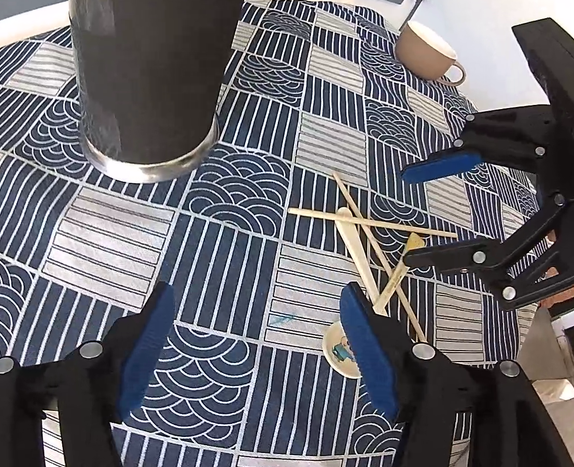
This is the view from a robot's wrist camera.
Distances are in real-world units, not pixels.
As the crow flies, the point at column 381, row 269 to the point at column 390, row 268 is 8 millimetres.
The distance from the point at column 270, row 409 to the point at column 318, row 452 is 47 millimetres.
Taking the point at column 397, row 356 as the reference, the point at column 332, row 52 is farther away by 298 millimetres.
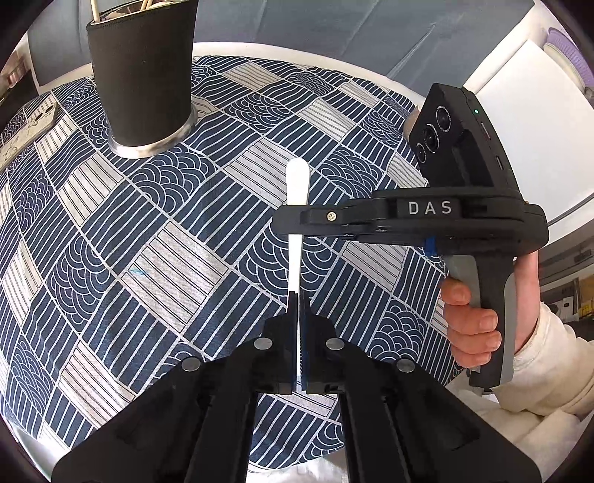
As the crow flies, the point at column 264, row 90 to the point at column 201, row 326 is 326 millimetres.
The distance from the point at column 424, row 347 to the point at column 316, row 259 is 173 millimetres.
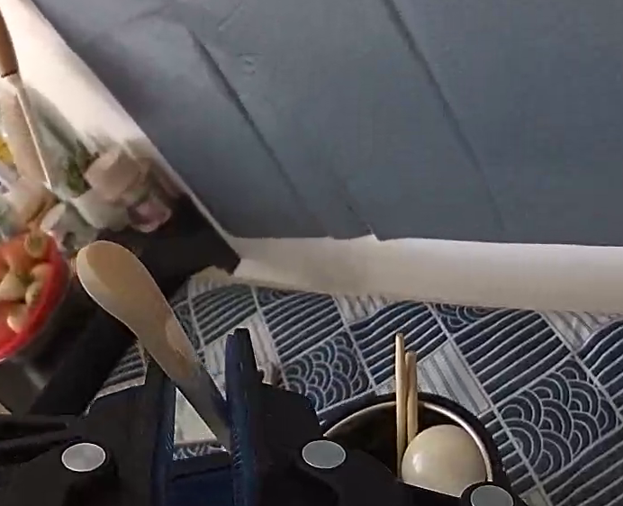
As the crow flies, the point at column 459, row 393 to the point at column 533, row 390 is 59 millimetres.
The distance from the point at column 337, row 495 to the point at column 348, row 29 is 349 millimetres.
